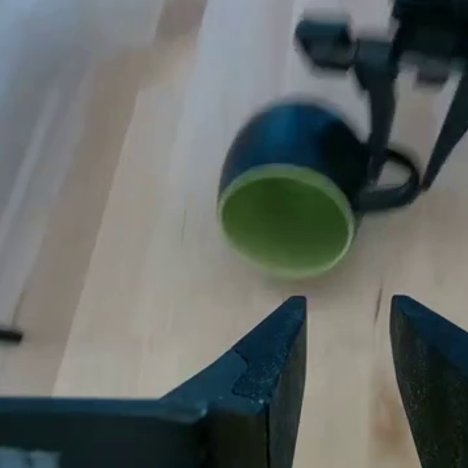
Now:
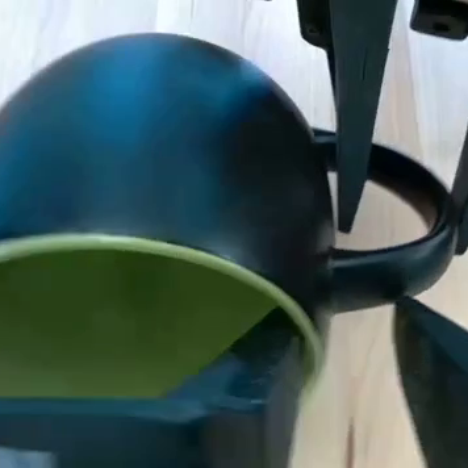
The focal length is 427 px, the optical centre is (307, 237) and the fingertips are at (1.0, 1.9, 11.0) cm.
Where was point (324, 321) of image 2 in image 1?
[359, 219]
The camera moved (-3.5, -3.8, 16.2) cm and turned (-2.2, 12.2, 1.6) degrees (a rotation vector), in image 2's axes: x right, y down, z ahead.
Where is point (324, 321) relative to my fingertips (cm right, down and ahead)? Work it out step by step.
Match in image 1: (359, 219)
Lens distortion: small
Corrected for the turn = (359, 219) rotated by (2.2, -12.2, -1.6) degrees = (267, 202)
Parallax in y = 202 - 321 = -119 px
Pixels from centre = 202 - 237 = -35 px
Depth = (focal length × move down - pixels from centre × move ahead) / parallax = (427 × (-3.8) - (-35) × 16.2) / (-119) = (-1622.6 - (-567)) / (-119) = -1055.6 / (-119) = 8.9 cm
Right of the camera = (x - centre x) × depth / focal length = (324 - 307) × 8.9 / 427 = 0.4 cm
Down from the camera = (y - centre y) × depth / focal length = (321 - 237) × 8.9 / 427 = 1.8 cm
Offset = (right, down, depth) - fingertips = (0.4, 1.8, 8.9) - (1.0, 1.9, 11.0) = (-0.6, -0.1, -2.1) cm
Between the fingers? yes
